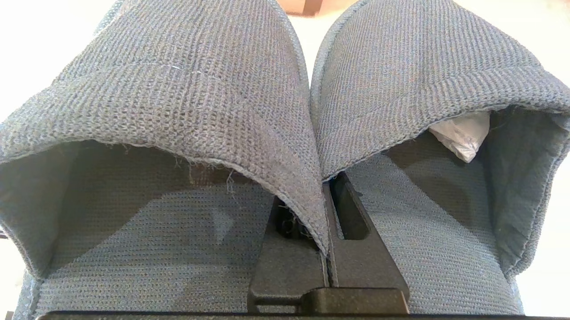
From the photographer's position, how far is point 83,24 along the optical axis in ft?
2.04

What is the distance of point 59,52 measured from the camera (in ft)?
2.00

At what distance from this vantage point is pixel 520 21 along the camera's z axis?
0.72 m

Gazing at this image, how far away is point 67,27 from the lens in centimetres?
61.9

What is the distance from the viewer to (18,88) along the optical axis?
1.941 ft

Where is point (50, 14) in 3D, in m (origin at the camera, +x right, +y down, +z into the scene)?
(-0.511, -0.319, 0.620)

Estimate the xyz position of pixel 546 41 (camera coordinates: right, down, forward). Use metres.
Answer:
(0.662, -0.302, 0.722)

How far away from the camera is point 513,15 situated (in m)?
0.72

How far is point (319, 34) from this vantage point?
0.67 metres

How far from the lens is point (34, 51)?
605 millimetres

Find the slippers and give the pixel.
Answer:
[285, 111]
